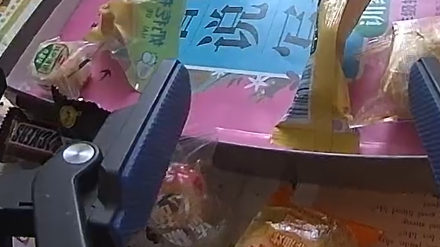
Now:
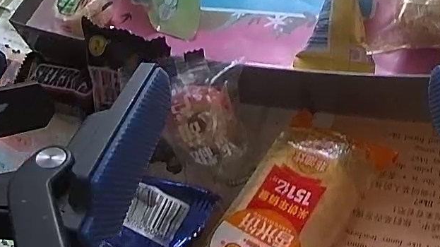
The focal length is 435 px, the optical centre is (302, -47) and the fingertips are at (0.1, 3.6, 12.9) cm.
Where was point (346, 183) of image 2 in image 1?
out of view
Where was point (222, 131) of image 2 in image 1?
[197, 211]
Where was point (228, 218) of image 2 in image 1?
out of view
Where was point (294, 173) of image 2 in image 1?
out of view
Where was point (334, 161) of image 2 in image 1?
[313, 245]
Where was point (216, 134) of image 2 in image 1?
[189, 215]
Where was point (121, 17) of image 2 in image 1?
[100, 73]
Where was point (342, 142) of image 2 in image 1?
[322, 223]
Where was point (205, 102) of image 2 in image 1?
[176, 183]
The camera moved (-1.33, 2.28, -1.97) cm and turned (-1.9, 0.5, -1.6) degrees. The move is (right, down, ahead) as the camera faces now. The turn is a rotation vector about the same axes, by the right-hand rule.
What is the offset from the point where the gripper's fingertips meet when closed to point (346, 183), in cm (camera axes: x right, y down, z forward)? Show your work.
Match in image 1: out of view, so can't triangulate
Depth ≈ 16.1 cm
Right of the camera ≈ 1.8 cm
Down from the camera ≈ 9.5 cm
Offset = (right, down, depth) − fingertips = (1.8, 9.5, 16.1) − (0.1, 3.6, 12.9) = (1.7, 5.9, 3.2) cm
Between the fingers? no
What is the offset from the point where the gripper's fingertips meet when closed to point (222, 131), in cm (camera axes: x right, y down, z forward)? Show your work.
Match in image 1: (197, 211)
Lens distortion: too large to triangulate
Depth ≈ 17.4 cm
Right of the camera ≈ -3.5 cm
Down from the camera ≈ 7.7 cm
Offset = (right, down, depth) − fingertips = (-3.5, 7.7, 17.4) − (0.1, 3.6, 12.9) = (-3.6, 4.1, 4.5) cm
Between the fingers? no
